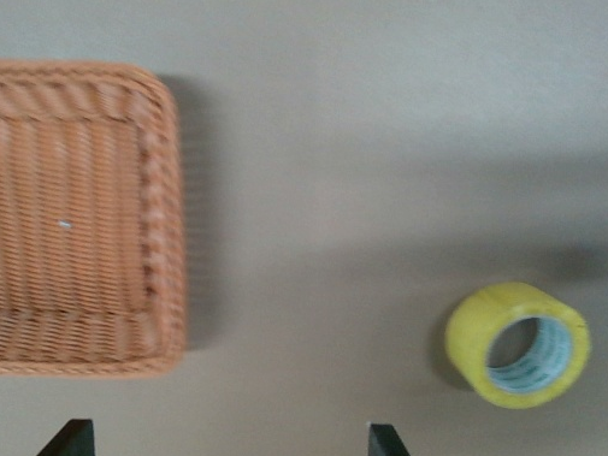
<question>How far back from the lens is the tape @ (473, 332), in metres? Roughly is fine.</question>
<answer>roughly 0.41 m</answer>
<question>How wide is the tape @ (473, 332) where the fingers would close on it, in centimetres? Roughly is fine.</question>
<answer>roughly 12 cm</answer>
